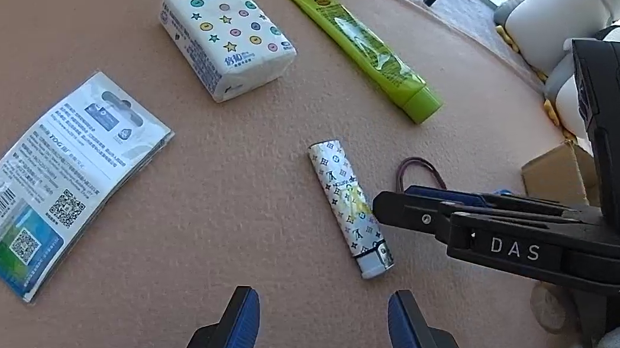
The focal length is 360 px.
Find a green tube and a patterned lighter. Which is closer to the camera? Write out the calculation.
Green tube: pixel (366, 49), depth ≈ 26.3 cm
Patterned lighter: pixel (333, 169), depth ≈ 20.4 cm
Depths: 20.4 < 26.3
Closer to the camera: patterned lighter
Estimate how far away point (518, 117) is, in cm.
39.1
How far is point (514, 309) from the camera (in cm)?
25.5
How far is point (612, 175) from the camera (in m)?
0.109
